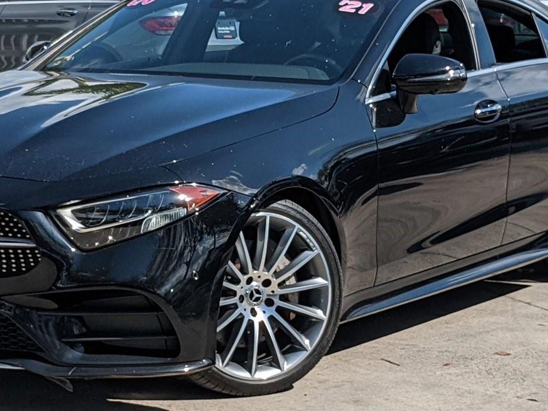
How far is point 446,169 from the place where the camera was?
602cm

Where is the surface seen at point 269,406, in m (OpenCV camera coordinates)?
(-0.02, 0.71, 5.13)

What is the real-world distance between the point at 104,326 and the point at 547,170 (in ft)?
9.34

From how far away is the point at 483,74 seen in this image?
21.3 feet

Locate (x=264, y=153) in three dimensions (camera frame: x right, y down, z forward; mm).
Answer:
(-32, -183, 5117)

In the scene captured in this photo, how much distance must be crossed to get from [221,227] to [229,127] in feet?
1.46

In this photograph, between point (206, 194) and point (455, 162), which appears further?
point (455, 162)

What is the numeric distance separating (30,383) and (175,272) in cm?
90

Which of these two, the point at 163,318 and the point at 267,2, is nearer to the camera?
the point at 163,318

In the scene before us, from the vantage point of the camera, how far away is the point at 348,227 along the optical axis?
5475mm

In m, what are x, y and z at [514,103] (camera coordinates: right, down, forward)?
(1.08, -0.46, 6.56)

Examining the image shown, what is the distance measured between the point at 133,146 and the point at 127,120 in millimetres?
265

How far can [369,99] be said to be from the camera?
5.71 m

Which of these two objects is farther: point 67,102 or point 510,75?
point 510,75

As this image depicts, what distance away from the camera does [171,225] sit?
4744 mm

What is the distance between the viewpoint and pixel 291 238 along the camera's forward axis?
5.19 metres

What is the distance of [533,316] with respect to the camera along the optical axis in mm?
6683

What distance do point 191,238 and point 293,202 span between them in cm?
60

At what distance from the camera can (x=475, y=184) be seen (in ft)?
20.5

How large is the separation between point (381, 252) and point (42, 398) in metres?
1.47

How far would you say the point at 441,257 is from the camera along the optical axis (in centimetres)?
613
